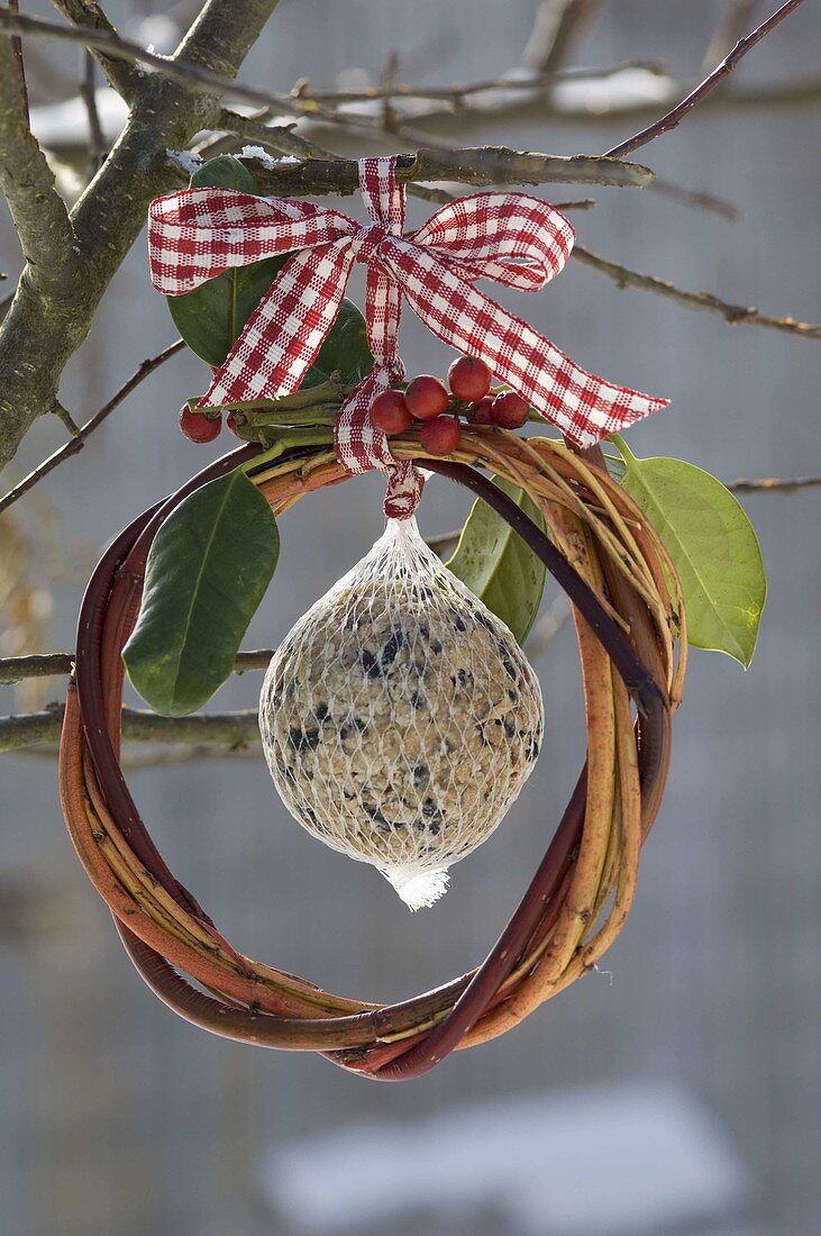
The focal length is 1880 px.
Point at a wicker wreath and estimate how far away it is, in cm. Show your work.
Position in the image: (574, 853)
Endpoints: (145, 977), (673, 571)
Size in pixels = sqrt((673 - 145)^2 + (977 - 571)^2) = 666 px
Real size: about 14.8 cm
Depth = focal length * real size / size in pixels = 1880 * 14.8 / 666 = 41.8 cm
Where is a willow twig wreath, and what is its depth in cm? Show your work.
Position in the image: (394, 610)
Endpoints: (382, 1074), (388, 160)
Size in pixels = sqrt((388 - 382)^2 + (1074 - 160)^2) = 914 px
Real size: about 20.8 cm
Depth = focal length * real size / size in pixels = 1880 * 20.8 / 914 = 42.8 cm
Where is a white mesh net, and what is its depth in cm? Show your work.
Position in the image: (400, 716)
Endpoints: (393, 519), (411, 909)
Size in pixels = sqrt((411 - 393)^2 + (909 - 519)^2) = 390 px
Real size: about 9.3 cm
Depth = focal length * real size / size in pixels = 1880 * 9.3 / 390 = 44.8 cm
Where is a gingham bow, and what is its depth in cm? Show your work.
Position in the image: (393, 273)
Endpoints: (148, 239), (663, 399)
Size in pixels = sqrt((663 - 148)^2 + (399 - 239)^2) = 539 px
Real size: about 12.2 cm
Depth = focal length * real size / size in pixels = 1880 * 12.2 / 539 = 42.6 cm
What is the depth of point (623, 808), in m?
0.406
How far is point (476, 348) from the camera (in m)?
0.426
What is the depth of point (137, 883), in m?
0.429
